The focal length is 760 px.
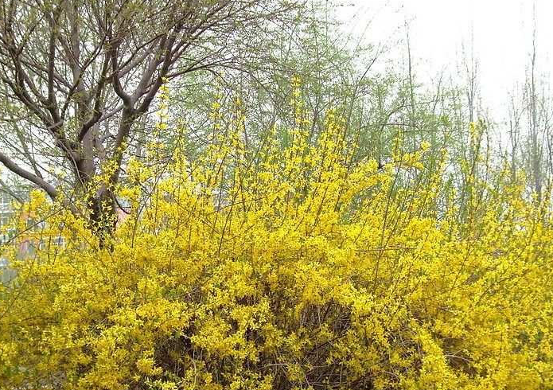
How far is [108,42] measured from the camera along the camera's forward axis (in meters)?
6.89

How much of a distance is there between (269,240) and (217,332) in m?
0.60

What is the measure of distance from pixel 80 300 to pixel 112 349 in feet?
2.11

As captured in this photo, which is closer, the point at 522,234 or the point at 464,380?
the point at 464,380

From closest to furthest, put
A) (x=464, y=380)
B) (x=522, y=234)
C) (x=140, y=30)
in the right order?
1. (x=464, y=380)
2. (x=522, y=234)
3. (x=140, y=30)

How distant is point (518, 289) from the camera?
4619mm

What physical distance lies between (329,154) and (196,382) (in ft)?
5.48

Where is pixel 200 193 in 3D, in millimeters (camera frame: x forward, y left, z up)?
(4447, 449, 7)

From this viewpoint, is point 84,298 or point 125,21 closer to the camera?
point 84,298

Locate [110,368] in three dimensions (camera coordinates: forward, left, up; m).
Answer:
(3.89, 0.85, -0.89)

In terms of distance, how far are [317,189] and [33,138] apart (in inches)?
175

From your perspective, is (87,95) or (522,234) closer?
(522,234)

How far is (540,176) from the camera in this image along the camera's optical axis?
17.7 m

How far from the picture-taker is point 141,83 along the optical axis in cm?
778

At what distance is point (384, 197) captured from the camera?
521 cm

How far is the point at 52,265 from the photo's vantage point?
4.55 m

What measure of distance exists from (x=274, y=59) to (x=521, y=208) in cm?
323

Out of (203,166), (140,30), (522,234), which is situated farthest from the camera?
(140,30)

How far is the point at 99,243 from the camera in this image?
15.2 ft

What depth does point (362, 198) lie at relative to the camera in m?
5.53

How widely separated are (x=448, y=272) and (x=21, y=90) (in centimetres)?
452

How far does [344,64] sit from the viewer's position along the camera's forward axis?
11950mm

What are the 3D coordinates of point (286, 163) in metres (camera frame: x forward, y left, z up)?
(4.70, -0.06, 0.19)
